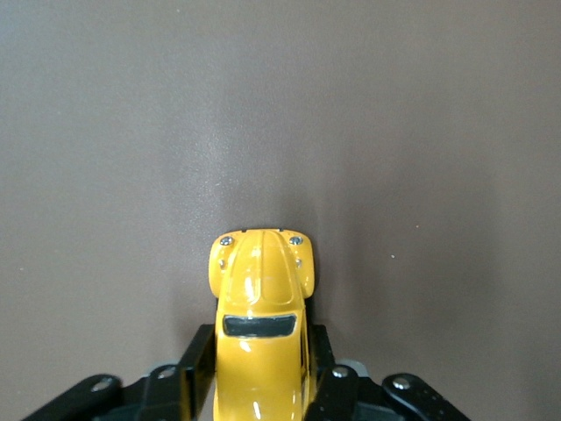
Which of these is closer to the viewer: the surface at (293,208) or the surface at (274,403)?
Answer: The surface at (274,403)
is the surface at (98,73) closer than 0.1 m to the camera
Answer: Nope
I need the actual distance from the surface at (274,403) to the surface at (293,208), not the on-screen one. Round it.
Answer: Approximately 0.08 m
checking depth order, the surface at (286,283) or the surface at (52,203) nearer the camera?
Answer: The surface at (286,283)
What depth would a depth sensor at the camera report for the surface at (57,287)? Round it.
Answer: Approximately 0.17 m
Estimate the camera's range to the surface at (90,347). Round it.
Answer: Approximately 0.17 m
